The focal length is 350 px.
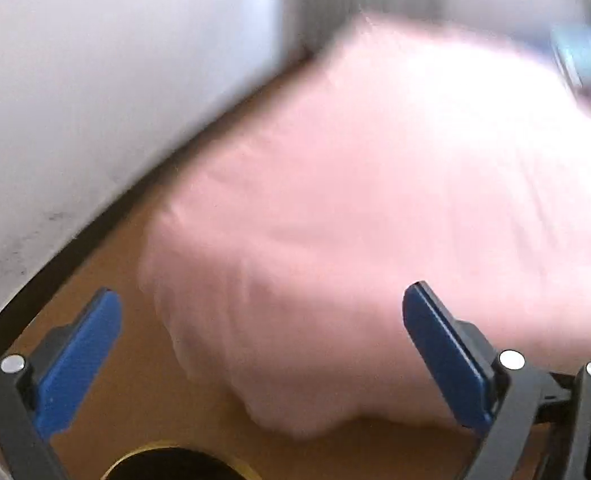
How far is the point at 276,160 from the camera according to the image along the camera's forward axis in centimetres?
59.8

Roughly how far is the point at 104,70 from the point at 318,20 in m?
1.98

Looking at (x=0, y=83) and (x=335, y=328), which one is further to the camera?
(x=0, y=83)

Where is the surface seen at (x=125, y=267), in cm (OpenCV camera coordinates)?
(-51.9, 9.7, 98.4)

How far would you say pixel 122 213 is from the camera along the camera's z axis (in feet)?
3.63

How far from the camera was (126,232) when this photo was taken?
109.6 centimetres

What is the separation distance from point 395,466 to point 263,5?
203.6 cm

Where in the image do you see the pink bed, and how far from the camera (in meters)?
[375, 191], 0.546 meters

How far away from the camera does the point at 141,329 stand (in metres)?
0.83

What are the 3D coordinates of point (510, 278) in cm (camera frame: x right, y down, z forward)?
(29.6, 6.1, 41.3)

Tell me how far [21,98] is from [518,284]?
105.9cm

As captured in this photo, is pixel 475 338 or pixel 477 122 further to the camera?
pixel 477 122

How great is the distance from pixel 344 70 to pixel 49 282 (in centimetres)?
112.4

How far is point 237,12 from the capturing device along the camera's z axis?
1.39 metres

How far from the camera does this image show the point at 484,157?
646 mm

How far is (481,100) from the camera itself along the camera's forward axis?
2.864ft

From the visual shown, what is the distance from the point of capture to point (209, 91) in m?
1.41

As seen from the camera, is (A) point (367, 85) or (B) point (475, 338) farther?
(A) point (367, 85)

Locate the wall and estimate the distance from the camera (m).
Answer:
(34, 48), 0.570 m
